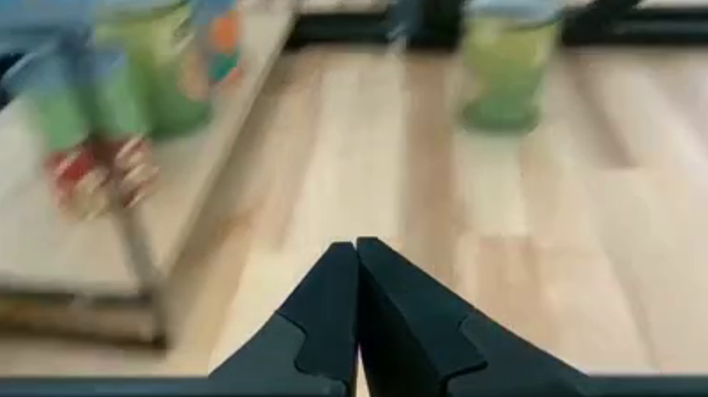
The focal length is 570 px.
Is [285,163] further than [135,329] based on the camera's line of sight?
Yes

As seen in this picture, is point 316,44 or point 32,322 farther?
point 316,44

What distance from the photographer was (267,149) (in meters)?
0.46

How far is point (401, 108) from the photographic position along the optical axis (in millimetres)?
511

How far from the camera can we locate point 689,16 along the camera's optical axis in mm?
615

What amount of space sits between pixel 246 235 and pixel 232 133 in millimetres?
76

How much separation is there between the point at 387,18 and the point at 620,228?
355 millimetres

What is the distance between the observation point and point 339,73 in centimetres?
56.9

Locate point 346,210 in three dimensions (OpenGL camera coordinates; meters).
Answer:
(-0.006, -0.008, -0.399)

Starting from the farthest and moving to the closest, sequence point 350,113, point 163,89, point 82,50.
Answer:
point 350,113
point 163,89
point 82,50

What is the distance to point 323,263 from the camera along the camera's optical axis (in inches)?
3.73

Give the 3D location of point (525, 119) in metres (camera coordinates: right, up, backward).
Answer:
(0.134, 0.064, -0.466)

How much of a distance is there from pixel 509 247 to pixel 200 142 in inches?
8.40

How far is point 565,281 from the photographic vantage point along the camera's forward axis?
13.65 inches

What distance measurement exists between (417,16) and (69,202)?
0.41 metres

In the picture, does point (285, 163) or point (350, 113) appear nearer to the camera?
point (285, 163)

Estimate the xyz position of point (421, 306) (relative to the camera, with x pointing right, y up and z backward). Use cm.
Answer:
(0.9, -1.4, -7.8)

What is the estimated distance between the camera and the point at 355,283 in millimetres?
87

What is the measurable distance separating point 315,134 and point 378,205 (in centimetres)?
10.7

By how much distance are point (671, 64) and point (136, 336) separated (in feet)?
1.76

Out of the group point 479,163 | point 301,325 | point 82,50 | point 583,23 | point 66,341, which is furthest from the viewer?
point 583,23

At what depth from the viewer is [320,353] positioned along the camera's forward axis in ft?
0.21

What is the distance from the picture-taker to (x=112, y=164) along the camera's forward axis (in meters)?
0.23
